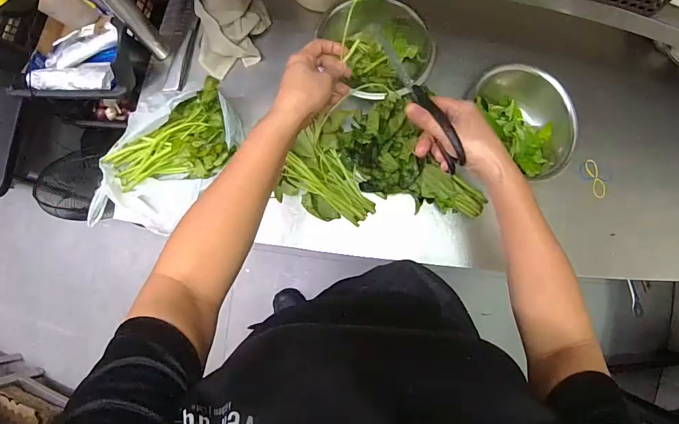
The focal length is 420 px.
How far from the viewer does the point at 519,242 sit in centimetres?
40.8

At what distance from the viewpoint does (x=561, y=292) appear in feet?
1.270

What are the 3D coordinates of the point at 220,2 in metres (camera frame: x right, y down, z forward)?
(-0.212, -0.377, 0.674)

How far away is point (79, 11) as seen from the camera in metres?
0.788

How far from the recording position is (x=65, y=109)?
3.158 ft

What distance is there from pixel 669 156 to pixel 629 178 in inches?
5.36

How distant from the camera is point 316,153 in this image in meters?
0.650

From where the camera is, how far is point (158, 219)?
23.63 inches

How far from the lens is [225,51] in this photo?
675 mm

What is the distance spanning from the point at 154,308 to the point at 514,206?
0.355 meters

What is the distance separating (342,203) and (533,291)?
33.2 centimetres

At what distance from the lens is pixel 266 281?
143.9cm

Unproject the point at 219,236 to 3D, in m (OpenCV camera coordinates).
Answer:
(-0.111, 0.024, 0.384)

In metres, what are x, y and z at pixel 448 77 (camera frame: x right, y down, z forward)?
(0.197, -0.237, 0.710)

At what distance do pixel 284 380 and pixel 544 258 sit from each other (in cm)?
28.7

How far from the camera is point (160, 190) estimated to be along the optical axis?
0.638 meters
